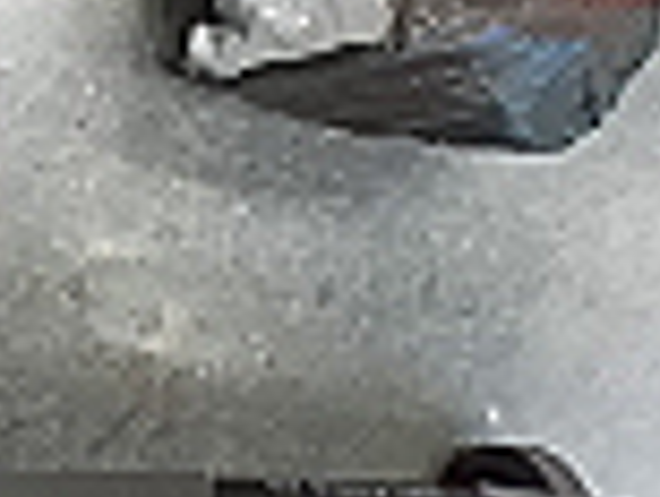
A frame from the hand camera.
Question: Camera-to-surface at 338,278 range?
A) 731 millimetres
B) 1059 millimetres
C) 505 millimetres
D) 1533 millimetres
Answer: A)

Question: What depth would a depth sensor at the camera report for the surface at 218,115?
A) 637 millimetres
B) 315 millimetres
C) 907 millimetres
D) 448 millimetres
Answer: A)

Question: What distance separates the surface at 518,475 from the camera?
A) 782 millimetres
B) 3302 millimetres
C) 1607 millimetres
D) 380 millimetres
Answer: A)

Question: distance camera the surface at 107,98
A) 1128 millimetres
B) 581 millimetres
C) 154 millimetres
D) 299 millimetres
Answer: B)

